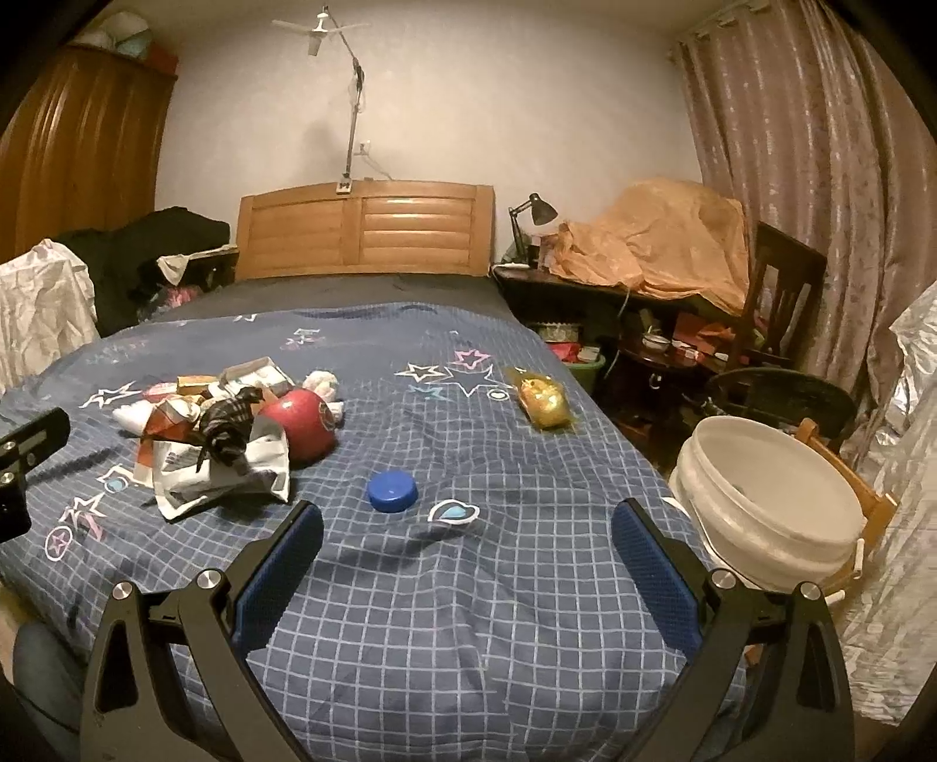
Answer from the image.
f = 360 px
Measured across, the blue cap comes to 4.1 cm.
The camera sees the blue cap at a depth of 27.0 cm.
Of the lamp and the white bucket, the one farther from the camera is the lamp.
